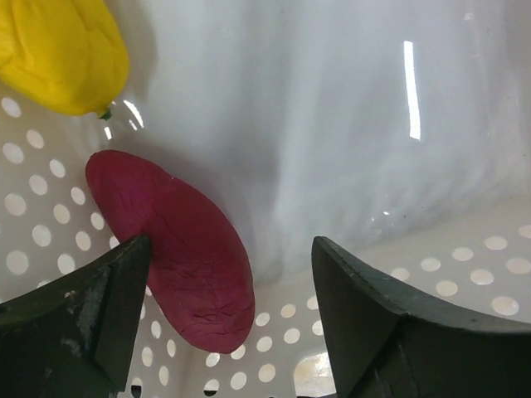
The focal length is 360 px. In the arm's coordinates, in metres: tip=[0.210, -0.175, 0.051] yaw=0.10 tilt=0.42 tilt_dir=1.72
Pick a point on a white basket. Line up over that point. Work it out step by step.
White basket: at (362, 120)
Going straight down, the gripper lands at: (228, 241)
Offset right in the image ≈ 0.061 m
Offset up in the image ≈ 0.044 m
Image right, in the arm's axes = (cos(yaw), sin(yaw)) = (cos(0.10), sin(0.10)) = (0.995, 0.100)
Image up, in the arm's axes = (-sin(yaw), cos(yaw)) = (-0.100, 0.995)
Move = offset right · image right + offset up · image up = 0.061 · (0.995, 0.100) + 0.044 · (-0.100, 0.995) = (0.056, 0.050) m
Target = tip + move = (0.210, -0.175) + (0.056, 0.050) = (0.266, -0.125) m
Length of the move = √(0.056² + 0.050²) = 0.075 m
Lined up before the move (within 0.02 m)? 0.075 ≥ 0.02, so no
